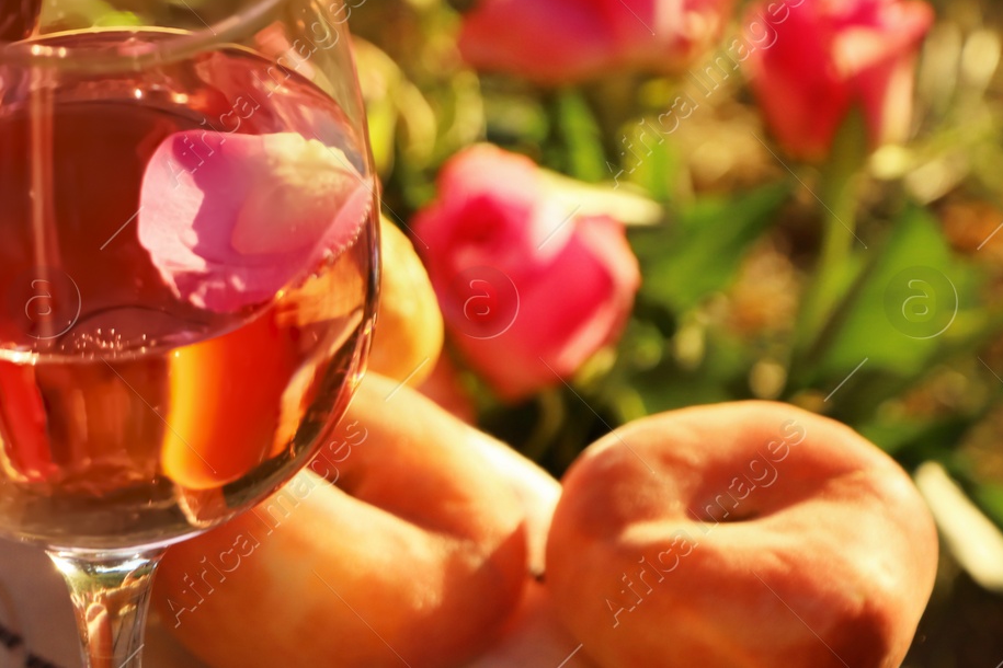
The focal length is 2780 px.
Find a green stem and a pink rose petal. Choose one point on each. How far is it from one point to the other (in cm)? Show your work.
Green stem: at (833, 239), depth ~ 63.3 cm
Pink rose petal: at (246, 212), depth ~ 39.0 cm
Gap in the image plane ~ 13.4 cm
Depth gap = 63.3 - 39.0 = 24.3 cm
Total distance = sqrt(gap in the image plane**2 + depth gap**2) = sqrt(13.4**2 + 24.3**2) = 27.7 cm
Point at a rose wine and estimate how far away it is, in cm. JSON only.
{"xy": [88, 297], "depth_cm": 38.5}
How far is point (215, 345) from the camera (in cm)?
38.0
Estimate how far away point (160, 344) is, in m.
0.38
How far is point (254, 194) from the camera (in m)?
0.39
